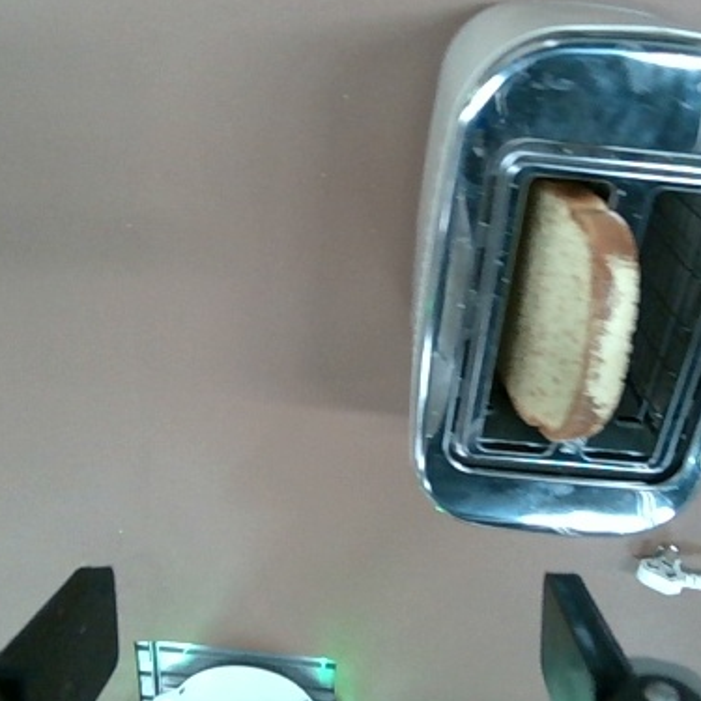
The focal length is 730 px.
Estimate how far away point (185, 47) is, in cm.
44.3
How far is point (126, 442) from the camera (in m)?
0.584
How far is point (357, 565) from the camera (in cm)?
64.2
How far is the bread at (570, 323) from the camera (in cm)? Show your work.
Real span: about 10.8 cm
Edge pixels: (550, 442), (594, 189)
Apparent span = sqrt((594 - 550)^2 + (442 - 189)^2) = 257 px
Distance = focal length * real span / apparent span = 730 * 10.8 / 257 = 30.7 cm
